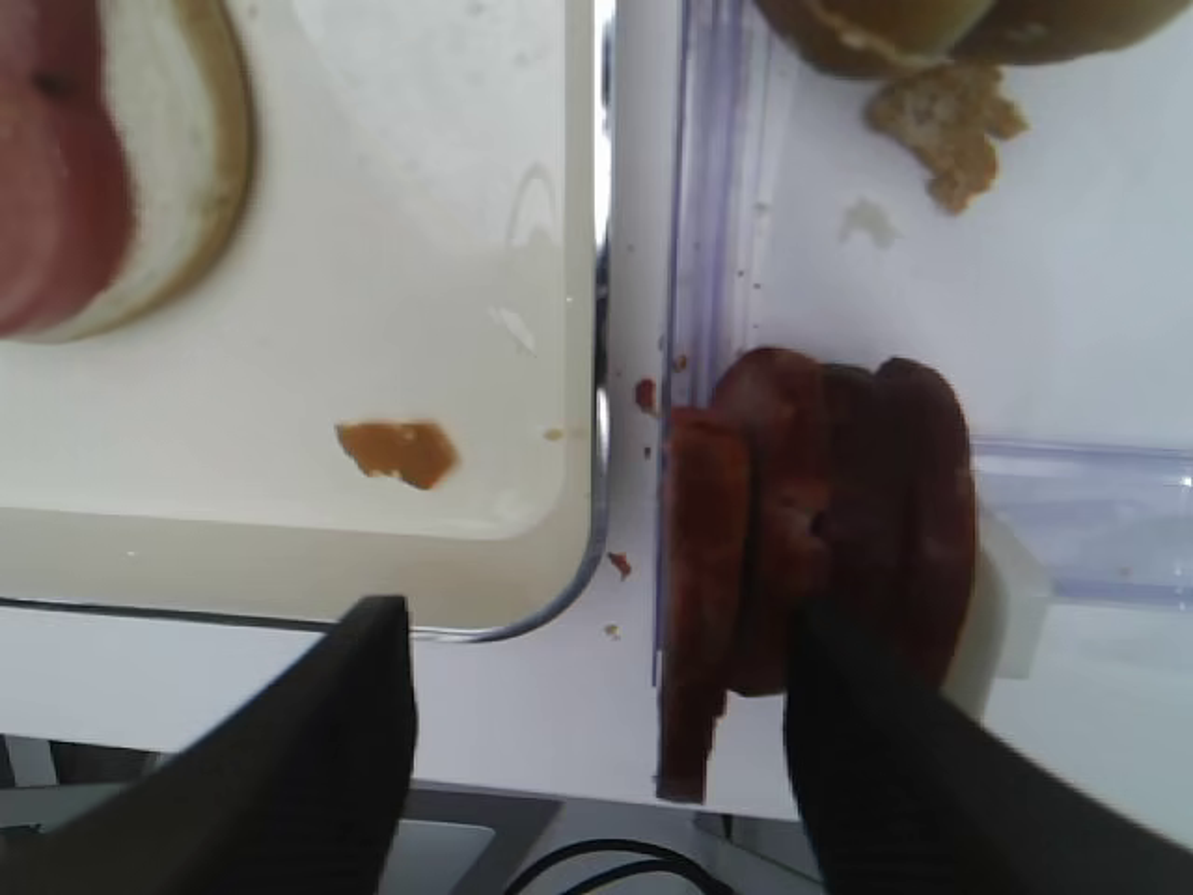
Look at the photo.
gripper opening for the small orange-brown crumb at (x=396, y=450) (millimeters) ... 13
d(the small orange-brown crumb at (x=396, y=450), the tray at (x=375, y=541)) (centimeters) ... 2
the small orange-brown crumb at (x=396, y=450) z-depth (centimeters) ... 20
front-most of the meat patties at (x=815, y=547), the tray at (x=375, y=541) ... meat patties
